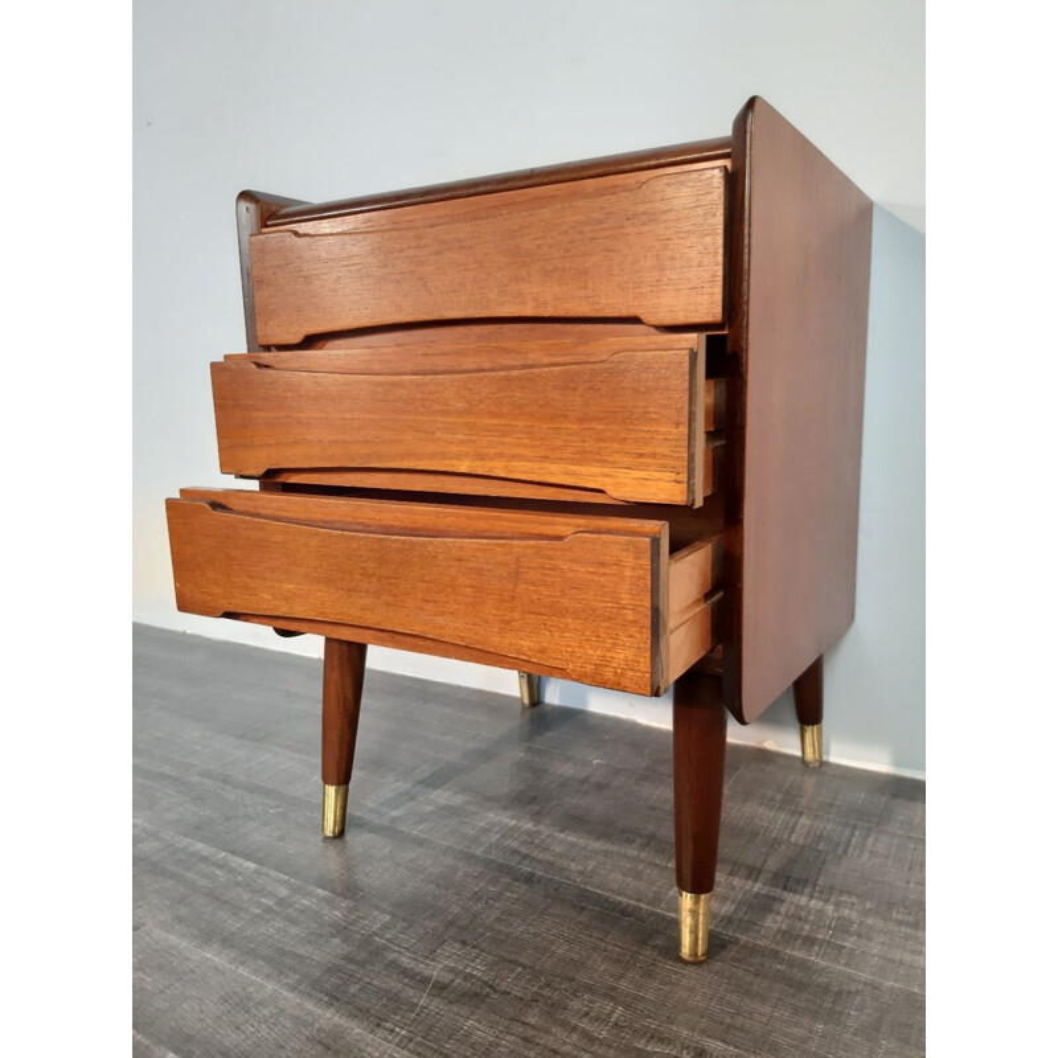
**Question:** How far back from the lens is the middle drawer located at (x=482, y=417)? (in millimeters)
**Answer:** 1026 mm

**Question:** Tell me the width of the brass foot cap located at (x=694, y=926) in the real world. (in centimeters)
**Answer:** 2.2 cm

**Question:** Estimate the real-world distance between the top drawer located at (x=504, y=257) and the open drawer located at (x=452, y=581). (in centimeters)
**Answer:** 25.3 cm

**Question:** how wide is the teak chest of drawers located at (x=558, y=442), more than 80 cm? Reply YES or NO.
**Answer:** NO

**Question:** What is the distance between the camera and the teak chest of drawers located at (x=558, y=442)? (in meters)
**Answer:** 0.993 m

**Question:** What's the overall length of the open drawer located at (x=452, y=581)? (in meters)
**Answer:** 0.408 m

